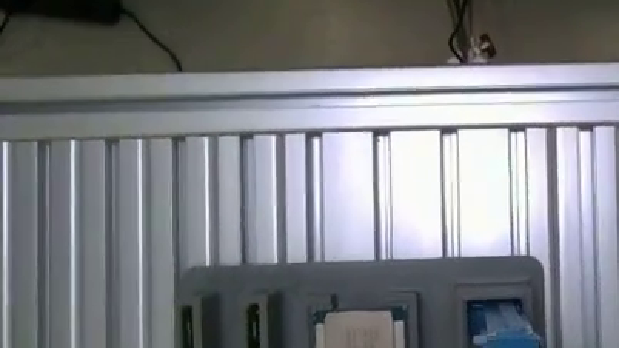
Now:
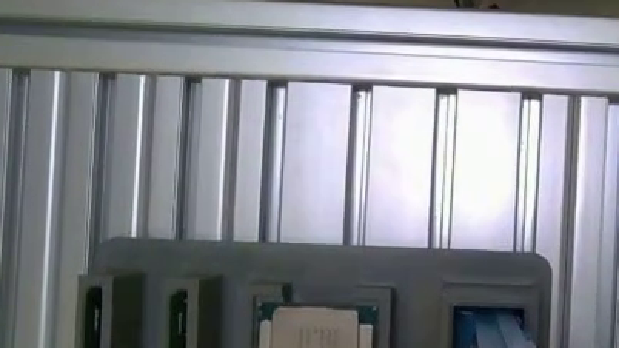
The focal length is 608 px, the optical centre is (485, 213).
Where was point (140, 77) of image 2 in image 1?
[204, 138]
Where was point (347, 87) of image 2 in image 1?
[368, 133]
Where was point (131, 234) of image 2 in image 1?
[206, 263]
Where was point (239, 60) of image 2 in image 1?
[280, 119]
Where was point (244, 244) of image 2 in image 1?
[295, 265]
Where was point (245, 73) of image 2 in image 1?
[285, 129]
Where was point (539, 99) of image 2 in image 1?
[523, 132]
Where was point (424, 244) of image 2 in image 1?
[439, 254]
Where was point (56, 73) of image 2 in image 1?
[138, 140]
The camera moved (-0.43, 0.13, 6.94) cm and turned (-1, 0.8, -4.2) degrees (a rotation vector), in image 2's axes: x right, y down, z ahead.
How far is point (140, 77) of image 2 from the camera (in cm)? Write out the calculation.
In image 1: (204, 138)
Lens distortion: small
Corrected for the turn = (204, 138) rotated by (1, -0.8, 4.2) degrees = (200, 106)
Shift in x = 200 - 140 = 60 px
Pixels from centre = 200 - 485 = -285 px
Depth = (focal length * move right - pixels from centre * move ahead) / shift = (608 * (-0.43) - (-285) * 6.94) / 60 = (-261.44 - (-1977.9)) / 60 = 1716.46 / 60 = 28.6 cm
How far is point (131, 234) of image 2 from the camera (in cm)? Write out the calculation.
In image 1: (206, 263)
Lens distortion: small
Corrected for the turn = (206, 263) rotated by (1, -0.8, 4.2) degrees = (193, 232)
Shift in x = 193 - 131 = 62 px
Pixels from centre = 193 - 485 = -292 px
Depth = (focal length * move right - pixels from centre * move ahead) / shift = (608 * (-0.43) - (-292) * 6.94) / 62 = (-261.44 - (-2026.48)) / 62 = 1765.04 / 62 = 28.5 cm
